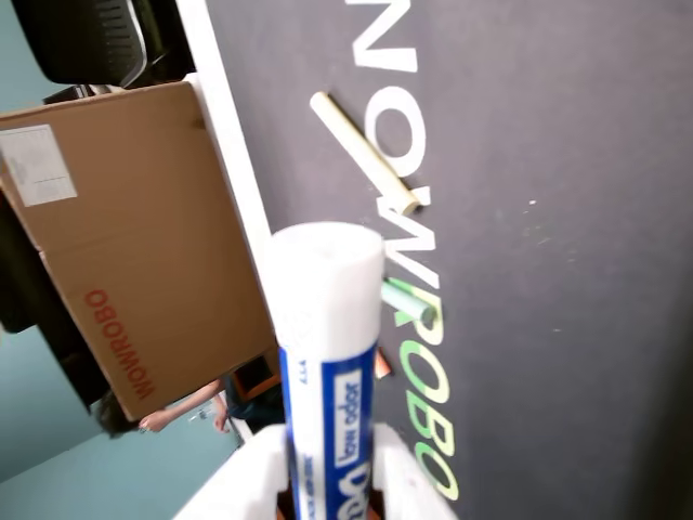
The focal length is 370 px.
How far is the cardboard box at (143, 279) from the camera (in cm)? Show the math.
True span ≈ 39.9 cm
Endpoints: (86, 97), (180, 396)
Span in the image = √((180 - 86)² + (396 - 97)²) = 313 px
Depth = focal length · true span / span in the image = 370 · 39.9 / 313 = 47.2 cm
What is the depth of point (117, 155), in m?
0.431
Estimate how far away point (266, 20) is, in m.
0.221
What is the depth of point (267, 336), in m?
0.608
